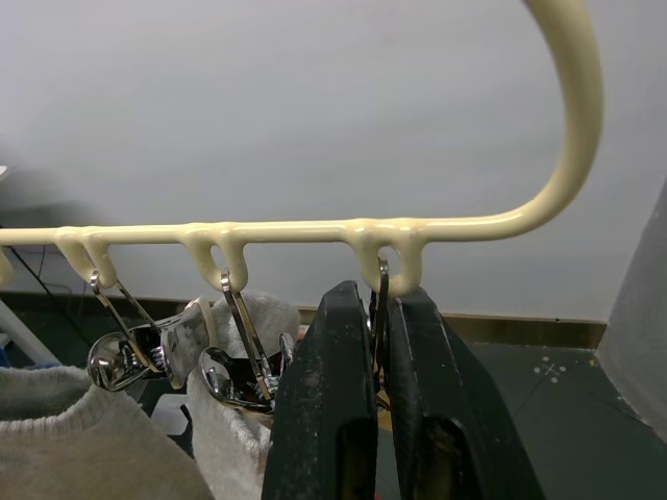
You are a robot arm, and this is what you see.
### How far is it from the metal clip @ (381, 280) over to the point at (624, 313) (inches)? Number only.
41.3

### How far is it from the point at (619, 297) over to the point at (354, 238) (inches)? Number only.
41.7

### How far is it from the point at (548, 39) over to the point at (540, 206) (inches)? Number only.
1.1

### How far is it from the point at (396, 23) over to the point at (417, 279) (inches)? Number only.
27.1

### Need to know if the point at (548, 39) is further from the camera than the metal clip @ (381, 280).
No

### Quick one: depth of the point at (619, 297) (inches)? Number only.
35.9

